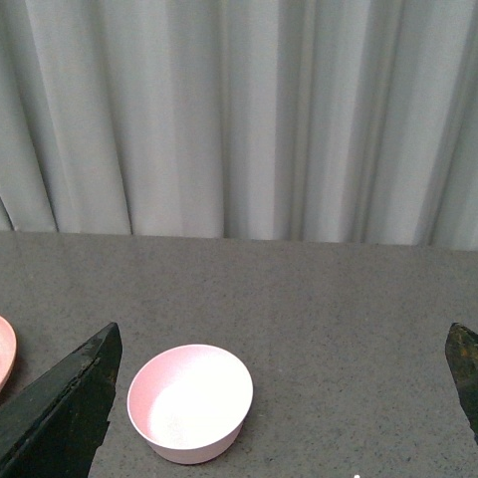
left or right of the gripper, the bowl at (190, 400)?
Left.

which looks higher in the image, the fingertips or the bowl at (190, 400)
The fingertips.

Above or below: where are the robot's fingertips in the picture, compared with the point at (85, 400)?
Above.

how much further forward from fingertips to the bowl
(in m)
~0.211 meters.

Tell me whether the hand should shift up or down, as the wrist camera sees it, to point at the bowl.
Down.

